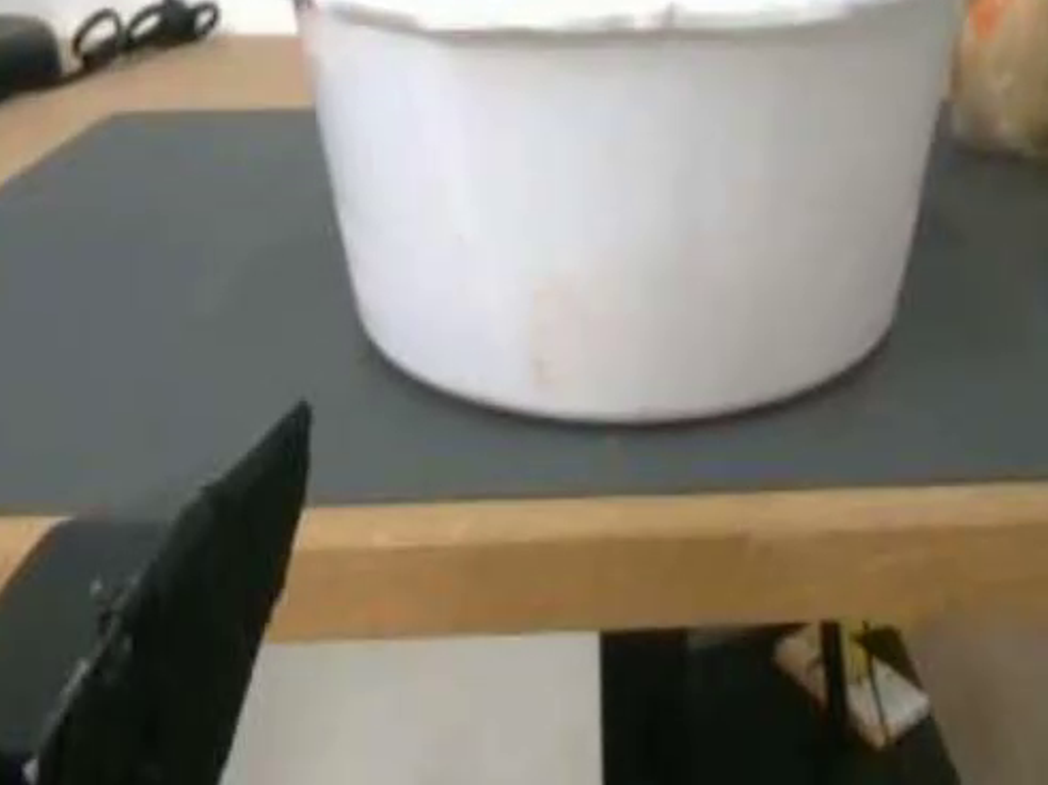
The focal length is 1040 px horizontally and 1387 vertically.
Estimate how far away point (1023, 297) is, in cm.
39.5
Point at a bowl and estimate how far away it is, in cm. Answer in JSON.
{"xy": [624, 152], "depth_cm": 27.1}
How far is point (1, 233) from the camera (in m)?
0.46
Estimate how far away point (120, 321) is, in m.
0.39
